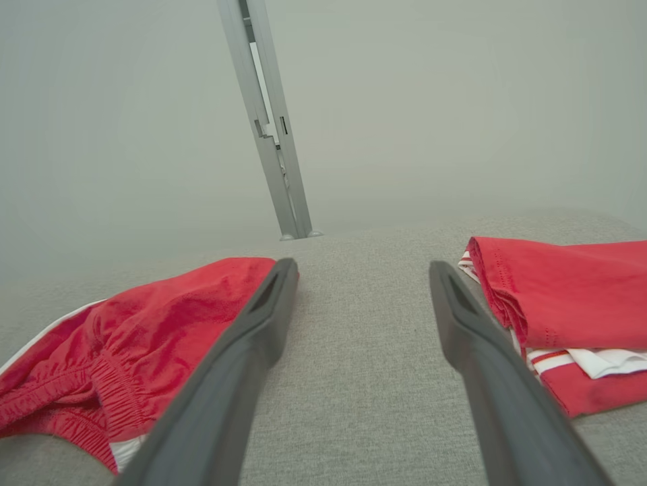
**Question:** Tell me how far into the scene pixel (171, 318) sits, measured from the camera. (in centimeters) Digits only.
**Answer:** 24.4

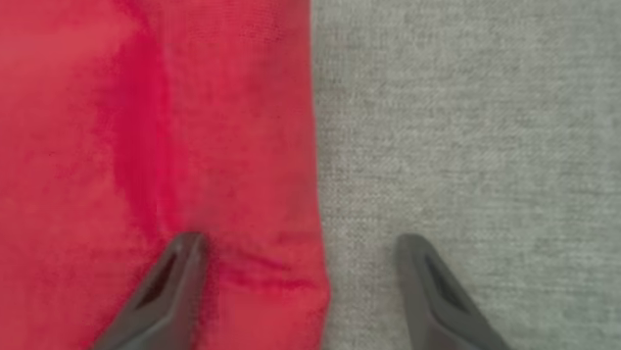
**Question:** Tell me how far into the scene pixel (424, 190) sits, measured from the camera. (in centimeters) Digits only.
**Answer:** 10.4

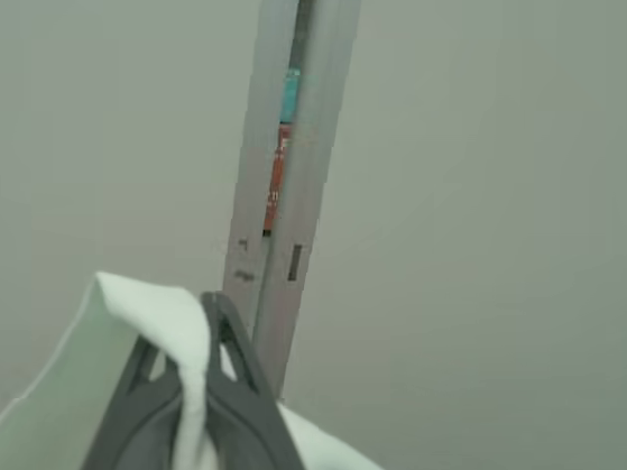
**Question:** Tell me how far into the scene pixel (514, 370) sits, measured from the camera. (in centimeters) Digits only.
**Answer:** 64.7

